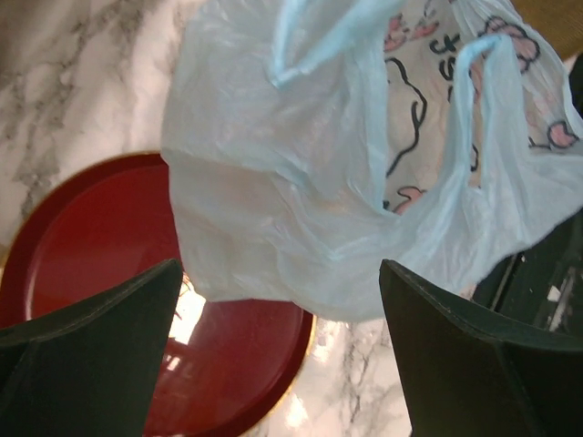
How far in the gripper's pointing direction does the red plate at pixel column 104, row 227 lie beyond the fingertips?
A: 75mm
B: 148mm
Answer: B
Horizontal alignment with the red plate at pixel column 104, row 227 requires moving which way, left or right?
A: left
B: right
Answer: A
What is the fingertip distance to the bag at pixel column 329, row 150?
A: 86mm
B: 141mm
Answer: A
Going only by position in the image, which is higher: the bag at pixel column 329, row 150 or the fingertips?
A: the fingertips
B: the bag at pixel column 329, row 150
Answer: B
